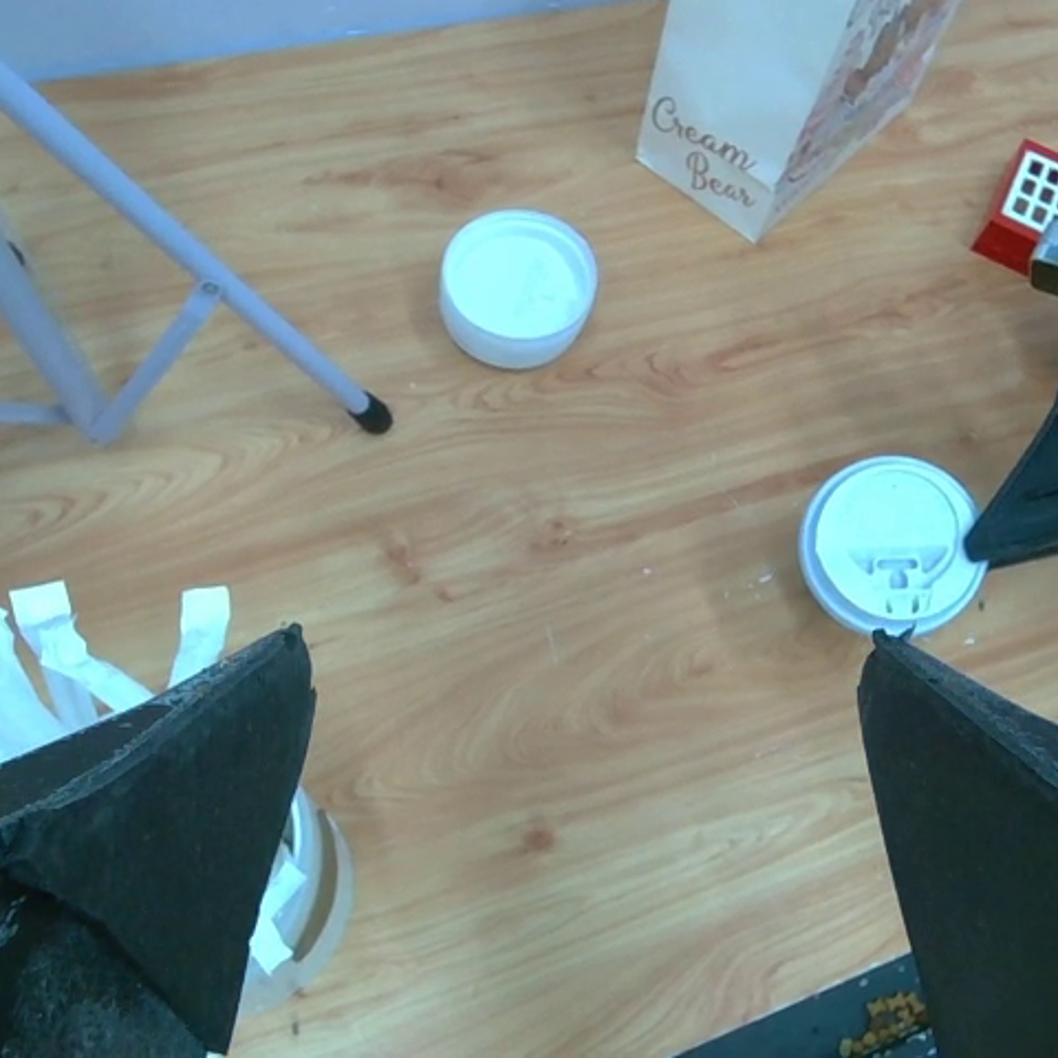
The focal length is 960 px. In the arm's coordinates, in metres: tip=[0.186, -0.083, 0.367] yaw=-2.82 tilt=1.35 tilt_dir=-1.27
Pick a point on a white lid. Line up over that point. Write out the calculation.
White lid: pixel (891, 574)
Spot straight below the gripper: (512, 892)
Gap right in the image ~ 0.173 m
Gap up in the image ~ 0.139 m
Image right, in the arm's axes = (cos(yaw), sin(yaw)) = (cos(-2.82), sin(-2.82)) = (-0.949, -0.316)
Image up, in the arm's axes = (-sin(yaw), cos(yaw)) = (0.316, -0.949)
Move = gap right * image right + gap up * image up = 0.173 * (-0.949, -0.316) + 0.139 * (0.316, -0.949) = (-0.120, -0.187) m
Goal = tip + move = (0.186, -0.083) + (-0.120, -0.187) = (0.066, -0.270) m
Length of the move = sqrt((-0.120)**2 + (-0.187)**2) = 0.222 m
Already lined up (within 0.02 m)? 0.222 >= 0.02, so no
